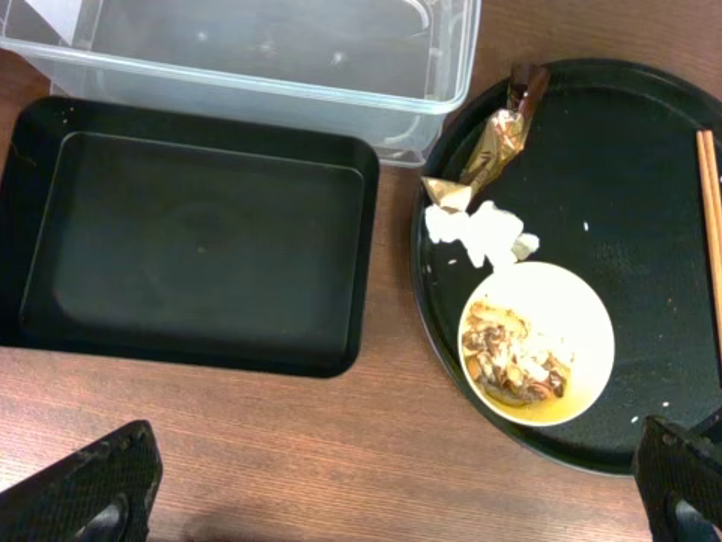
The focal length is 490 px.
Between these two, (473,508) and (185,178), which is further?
(185,178)

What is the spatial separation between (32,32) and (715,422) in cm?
61.6

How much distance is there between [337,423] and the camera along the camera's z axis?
388mm

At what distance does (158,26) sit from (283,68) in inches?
4.49

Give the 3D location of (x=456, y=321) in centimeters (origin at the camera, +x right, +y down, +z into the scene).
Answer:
(8.0, 4.2, 39.9)

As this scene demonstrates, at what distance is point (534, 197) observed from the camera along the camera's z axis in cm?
42.4

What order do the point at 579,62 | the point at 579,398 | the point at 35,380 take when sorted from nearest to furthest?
1. the point at 579,398
2. the point at 35,380
3. the point at 579,62

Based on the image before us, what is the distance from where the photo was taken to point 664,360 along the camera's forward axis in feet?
1.318

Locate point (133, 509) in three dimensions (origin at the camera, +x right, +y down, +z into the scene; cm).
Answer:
(-4.0, 4.2, 9.0)

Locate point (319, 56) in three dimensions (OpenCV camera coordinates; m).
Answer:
(-0.036, -0.192, 0.441)

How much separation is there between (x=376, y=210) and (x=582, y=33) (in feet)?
0.904

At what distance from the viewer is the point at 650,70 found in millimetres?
430

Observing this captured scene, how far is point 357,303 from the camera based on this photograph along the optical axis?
1.290 feet

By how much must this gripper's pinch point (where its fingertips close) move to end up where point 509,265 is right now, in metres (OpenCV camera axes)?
(0.108, -0.038, 0.274)

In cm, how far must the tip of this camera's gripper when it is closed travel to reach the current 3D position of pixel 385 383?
30.5

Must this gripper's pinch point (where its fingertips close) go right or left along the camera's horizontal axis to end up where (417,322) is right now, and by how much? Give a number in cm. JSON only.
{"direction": "right", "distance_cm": 4.1}

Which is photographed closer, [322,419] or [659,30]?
[322,419]

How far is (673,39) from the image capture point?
1.522ft

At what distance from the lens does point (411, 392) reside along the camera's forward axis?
0.393m

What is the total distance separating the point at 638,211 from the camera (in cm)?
42.5

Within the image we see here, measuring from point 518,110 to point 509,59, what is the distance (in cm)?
7.9

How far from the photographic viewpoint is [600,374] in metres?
0.352

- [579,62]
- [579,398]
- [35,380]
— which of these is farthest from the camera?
[579,62]

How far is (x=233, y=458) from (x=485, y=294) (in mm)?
231

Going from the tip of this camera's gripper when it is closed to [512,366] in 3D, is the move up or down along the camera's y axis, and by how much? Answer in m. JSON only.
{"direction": "down", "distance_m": 0.042}

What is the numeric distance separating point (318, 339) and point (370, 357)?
45 mm
